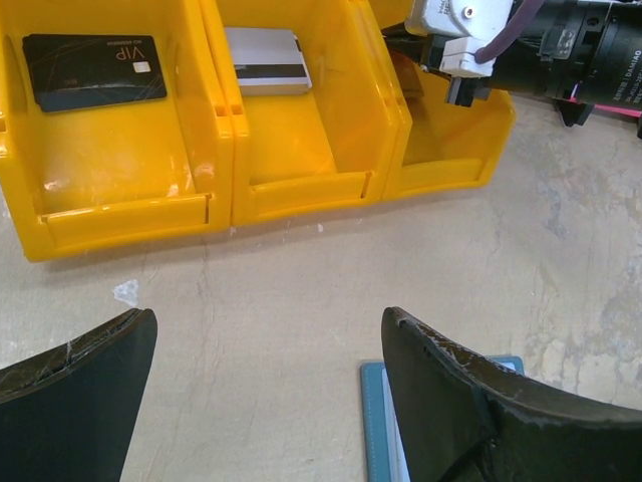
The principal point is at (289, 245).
From the spot where the gripper fingertips meet, where is the black card? I want three numbers in cm, along the camera axes x right, y down, z forward.
(-13.2, -14.8, 15.5)
